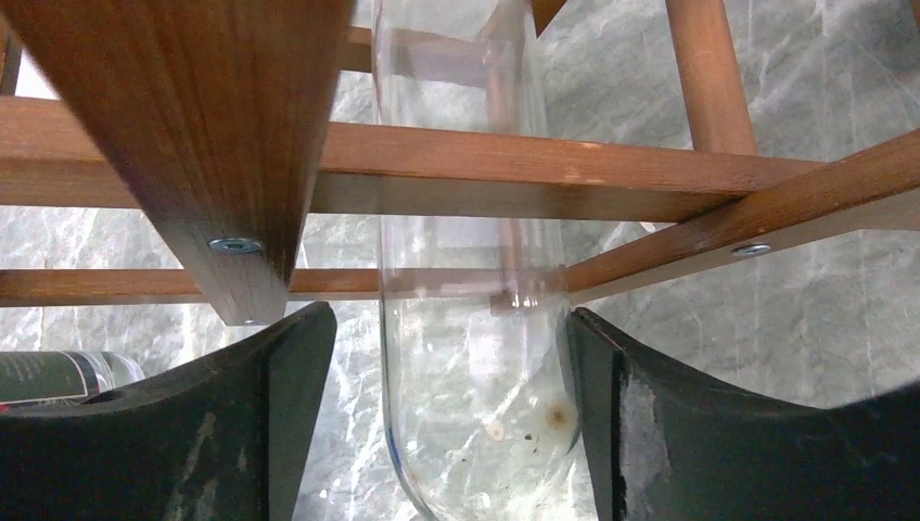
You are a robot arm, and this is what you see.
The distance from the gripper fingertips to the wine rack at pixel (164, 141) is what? 10.7 centimetres.
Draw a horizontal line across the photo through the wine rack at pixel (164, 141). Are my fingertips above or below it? Below.
